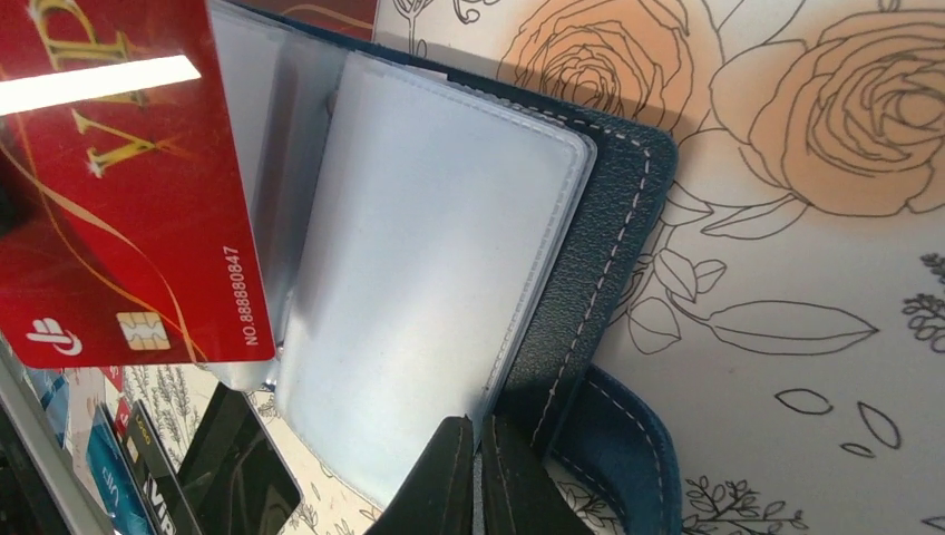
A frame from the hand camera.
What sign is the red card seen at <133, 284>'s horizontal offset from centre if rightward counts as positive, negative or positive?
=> negative
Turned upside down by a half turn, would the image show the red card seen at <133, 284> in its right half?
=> yes
